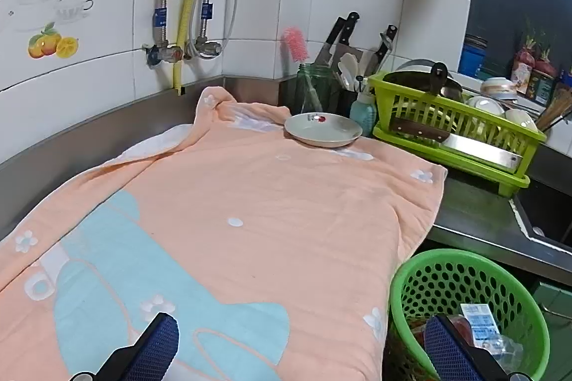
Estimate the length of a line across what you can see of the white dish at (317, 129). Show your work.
Actual span ≈ 18.1 cm
Edges: (285, 124), (360, 135)
Span in the image = sqrt((360 - 285)^2 + (135 - 124)^2) = 76 px
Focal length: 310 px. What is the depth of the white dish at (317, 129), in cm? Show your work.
Depth = focal length * actual span / span in the image = 310 * 18.1 / 76 = 73.8 cm
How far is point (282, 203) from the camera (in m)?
0.465
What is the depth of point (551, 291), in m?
0.450
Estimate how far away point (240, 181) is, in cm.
50.9
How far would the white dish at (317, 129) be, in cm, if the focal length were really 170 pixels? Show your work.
Depth = focal length * actual span / span in the image = 170 * 18.1 / 76 = 40.5 cm
